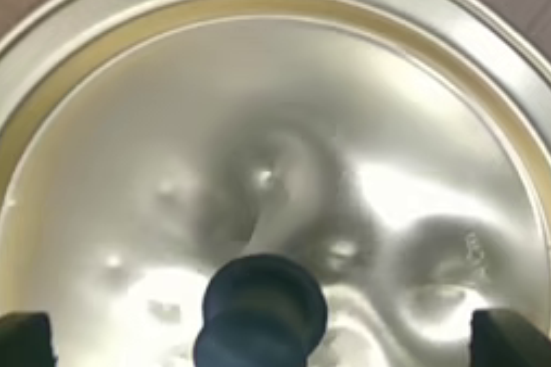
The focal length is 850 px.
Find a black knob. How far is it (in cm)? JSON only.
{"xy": [261, 305], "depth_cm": 17.1}
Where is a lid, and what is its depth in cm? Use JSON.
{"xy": [261, 159], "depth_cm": 19.3}
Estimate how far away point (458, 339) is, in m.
0.195
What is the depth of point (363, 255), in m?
0.194
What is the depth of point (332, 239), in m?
0.194
